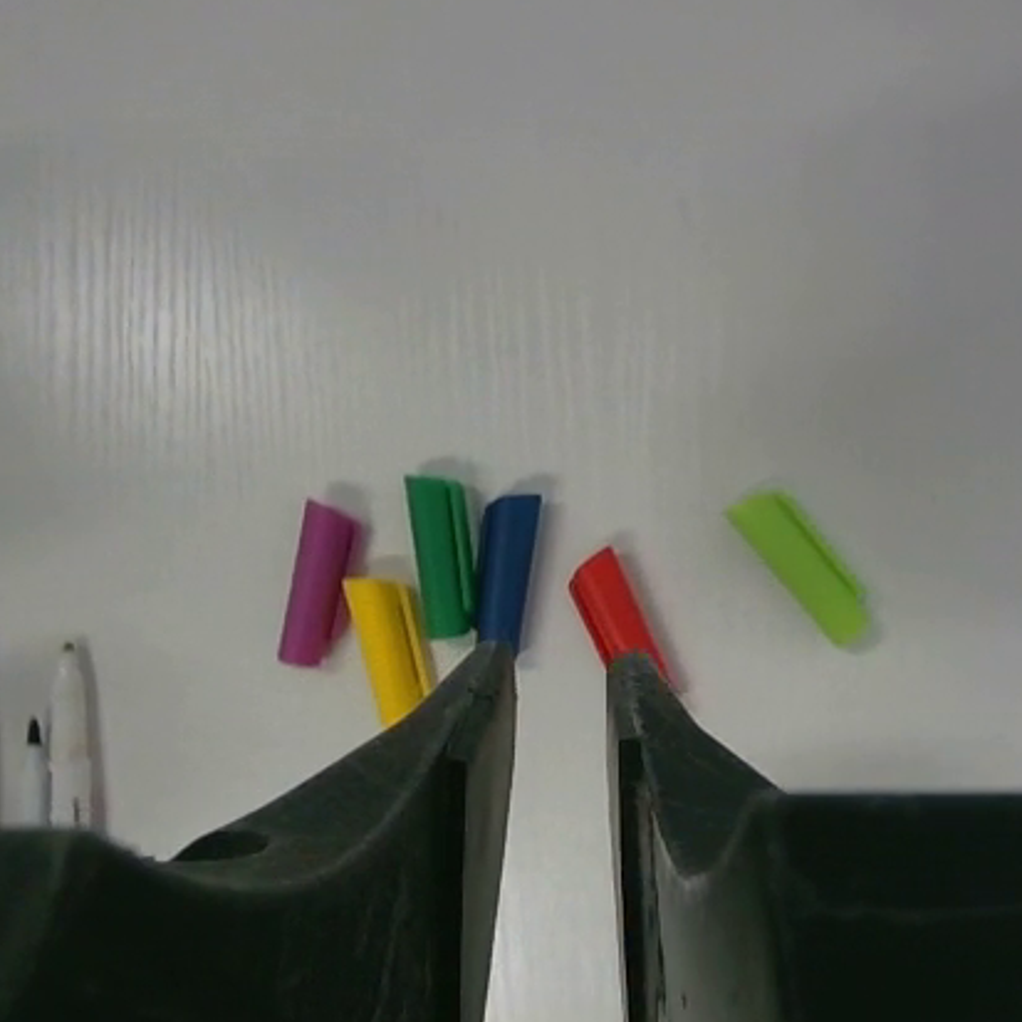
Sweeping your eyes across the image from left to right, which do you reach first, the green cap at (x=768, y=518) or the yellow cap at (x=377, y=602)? the yellow cap
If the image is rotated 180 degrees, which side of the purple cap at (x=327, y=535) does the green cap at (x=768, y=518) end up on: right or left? left
